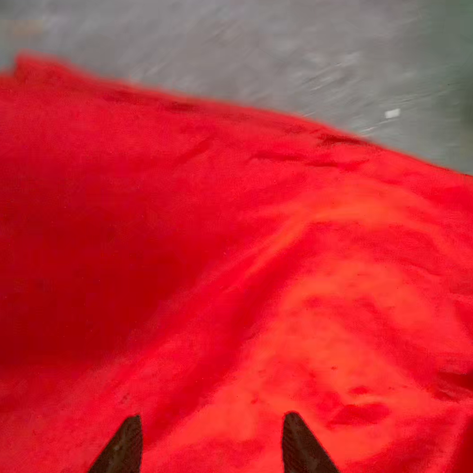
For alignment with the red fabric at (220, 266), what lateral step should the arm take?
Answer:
Right by 7 mm
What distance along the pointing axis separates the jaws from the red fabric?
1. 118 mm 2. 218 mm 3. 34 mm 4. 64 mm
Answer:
1
